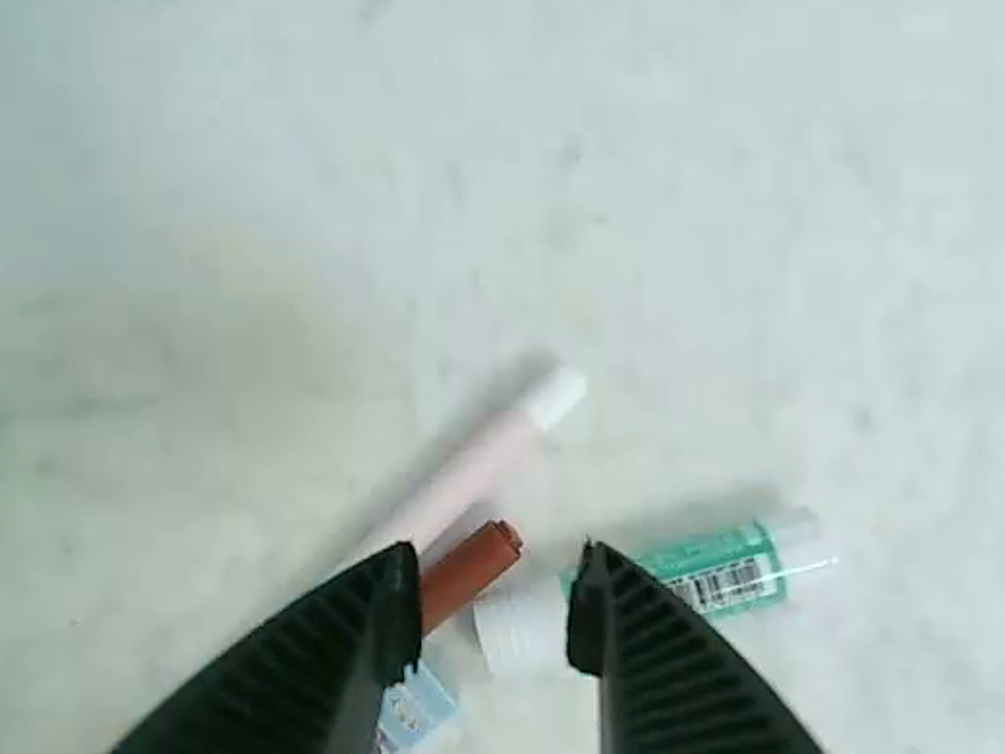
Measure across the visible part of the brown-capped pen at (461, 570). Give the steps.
True size ≈ 1.4 cm
Edge pixels: (447, 551), (479, 594)
Apparent size = sqrt((479 - 447)^2 + (594 - 551)^2) = 54 px
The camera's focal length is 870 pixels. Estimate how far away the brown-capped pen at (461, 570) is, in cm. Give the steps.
Depth = focal length * true size / apparent size = 870 * 1.4 / 54 = 22.6 cm
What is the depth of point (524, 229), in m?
0.23
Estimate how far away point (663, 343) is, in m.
0.23
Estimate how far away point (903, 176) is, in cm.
23.1
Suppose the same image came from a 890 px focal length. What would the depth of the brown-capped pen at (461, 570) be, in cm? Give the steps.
Depth = focal length * true size / apparent size = 890 * 1.4 / 54 = 23.1 cm
